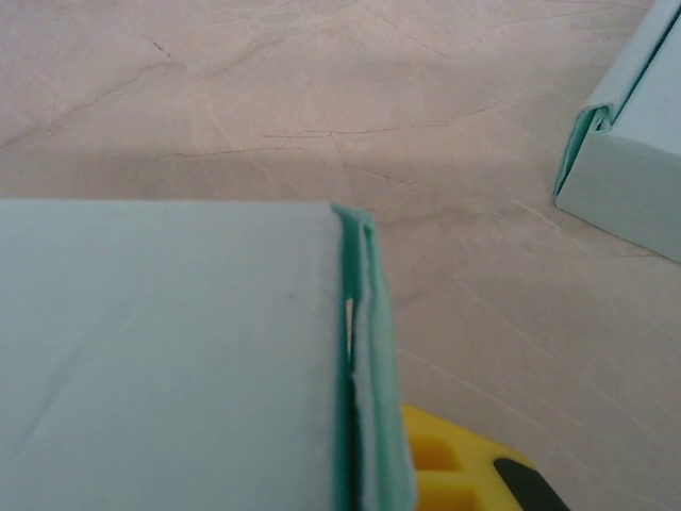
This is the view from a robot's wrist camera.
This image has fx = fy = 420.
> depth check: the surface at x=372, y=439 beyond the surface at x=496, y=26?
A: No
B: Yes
A: No
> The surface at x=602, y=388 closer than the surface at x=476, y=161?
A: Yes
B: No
A: Yes
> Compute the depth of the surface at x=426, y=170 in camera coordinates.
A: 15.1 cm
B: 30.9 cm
A: 15.1 cm
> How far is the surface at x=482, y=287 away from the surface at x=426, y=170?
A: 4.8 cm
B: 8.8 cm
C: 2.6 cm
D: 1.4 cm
A: 4.8 cm
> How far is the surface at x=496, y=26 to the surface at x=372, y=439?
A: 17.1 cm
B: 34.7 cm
A: 17.1 cm
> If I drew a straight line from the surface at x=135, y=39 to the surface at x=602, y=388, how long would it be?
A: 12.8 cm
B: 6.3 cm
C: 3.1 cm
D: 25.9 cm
D: 25.9 cm
